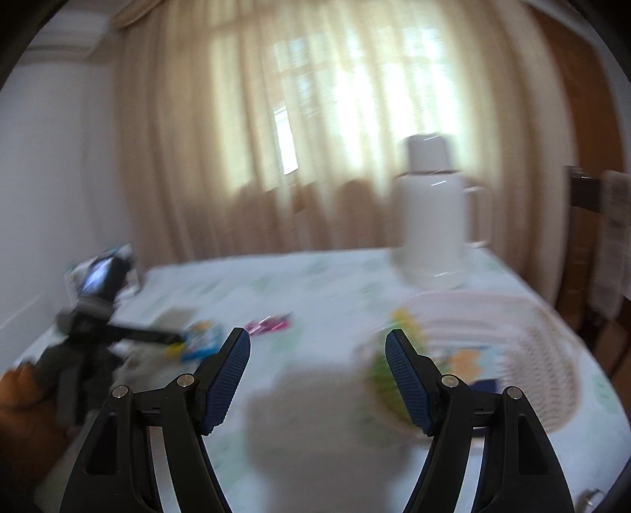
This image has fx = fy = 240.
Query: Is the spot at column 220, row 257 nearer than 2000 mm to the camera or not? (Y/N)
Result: Y
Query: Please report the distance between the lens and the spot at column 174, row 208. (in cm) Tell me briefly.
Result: Measured from the camera, the spot at column 174, row 208 is 101.9 cm away.
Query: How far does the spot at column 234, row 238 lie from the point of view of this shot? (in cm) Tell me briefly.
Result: From the lens, the spot at column 234, row 238 is about 102.9 cm away.
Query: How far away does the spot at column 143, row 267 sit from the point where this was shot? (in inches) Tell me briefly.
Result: Along the camera's viewing axis, the spot at column 143, row 267 is 49.1 in out.
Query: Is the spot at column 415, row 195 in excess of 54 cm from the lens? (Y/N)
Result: N
